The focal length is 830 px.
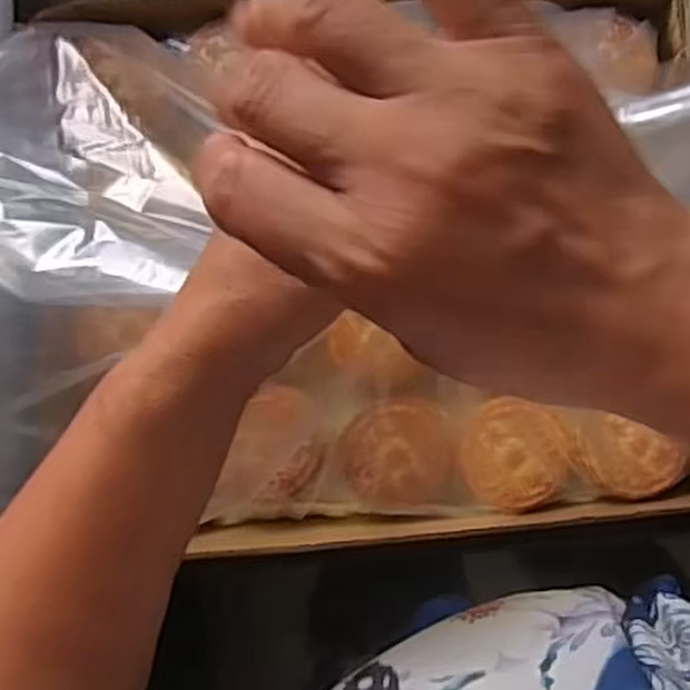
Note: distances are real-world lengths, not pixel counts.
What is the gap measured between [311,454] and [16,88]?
0.27 m

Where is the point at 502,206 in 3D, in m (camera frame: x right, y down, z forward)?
(0.037, -0.032, 0.187)

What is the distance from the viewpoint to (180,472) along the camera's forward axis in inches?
13.02

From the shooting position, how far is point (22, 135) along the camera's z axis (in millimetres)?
506

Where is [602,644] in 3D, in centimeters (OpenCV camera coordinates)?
(10.7, 12.2, 32.8)

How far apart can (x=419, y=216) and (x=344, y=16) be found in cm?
5.0

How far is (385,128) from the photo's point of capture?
0.625 feet

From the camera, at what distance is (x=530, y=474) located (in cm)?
51.8

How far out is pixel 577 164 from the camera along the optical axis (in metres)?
0.19

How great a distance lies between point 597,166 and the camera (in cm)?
19.2

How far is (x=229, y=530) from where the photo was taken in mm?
567

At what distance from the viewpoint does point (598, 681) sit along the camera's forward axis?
306 mm

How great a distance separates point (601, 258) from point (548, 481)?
13.78 inches

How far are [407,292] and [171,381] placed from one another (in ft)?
0.48

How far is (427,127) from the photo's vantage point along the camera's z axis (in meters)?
0.19

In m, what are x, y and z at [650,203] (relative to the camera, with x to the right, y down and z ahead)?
(0.077, -0.036, 0.194)
